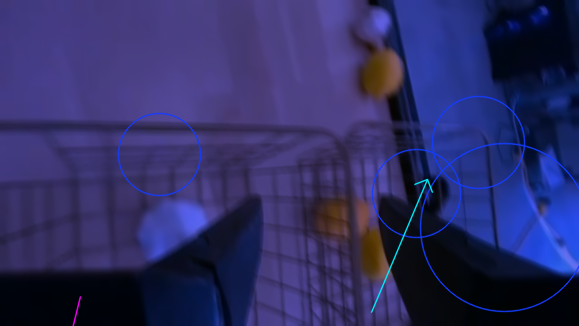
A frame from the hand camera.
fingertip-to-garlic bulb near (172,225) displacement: 106 millimetres to the left, then 78 millimetres down, then 111 millimetres forward
